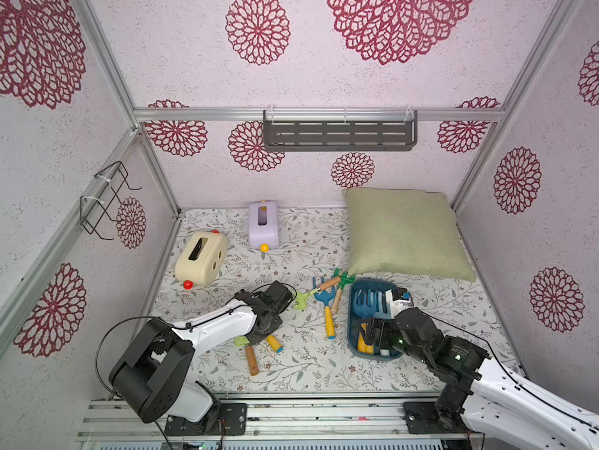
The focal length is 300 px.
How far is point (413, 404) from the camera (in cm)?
77.0
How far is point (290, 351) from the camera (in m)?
0.870
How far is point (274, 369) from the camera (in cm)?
84.1
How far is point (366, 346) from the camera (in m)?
0.850
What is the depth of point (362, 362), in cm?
84.8
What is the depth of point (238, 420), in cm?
74.7
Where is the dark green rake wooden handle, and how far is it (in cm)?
(345, 279), 101.8 cm
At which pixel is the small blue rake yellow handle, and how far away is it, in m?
(327, 296), 0.982 m
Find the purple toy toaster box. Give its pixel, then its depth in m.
(263, 229), 1.050 m
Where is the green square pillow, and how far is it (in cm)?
(398, 232), 99.6 cm
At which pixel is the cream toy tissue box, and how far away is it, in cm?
(201, 256), 96.5 cm
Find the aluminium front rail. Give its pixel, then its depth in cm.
(263, 419), 76.9 cm
